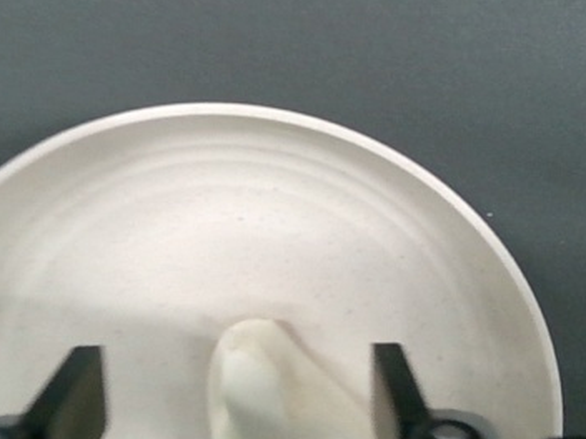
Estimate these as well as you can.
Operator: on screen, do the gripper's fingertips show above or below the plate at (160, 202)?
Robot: In the picture, the gripper's fingertips are below the plate at (160, 202).
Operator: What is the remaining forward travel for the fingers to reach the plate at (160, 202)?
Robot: 1.3 in ahead.
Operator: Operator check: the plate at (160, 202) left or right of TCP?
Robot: Going by the photo, left.
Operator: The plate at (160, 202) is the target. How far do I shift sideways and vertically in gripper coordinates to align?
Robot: Move 1.0 in left and 1.8 in up.
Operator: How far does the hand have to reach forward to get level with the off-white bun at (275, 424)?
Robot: About 1.0 in, forward only.
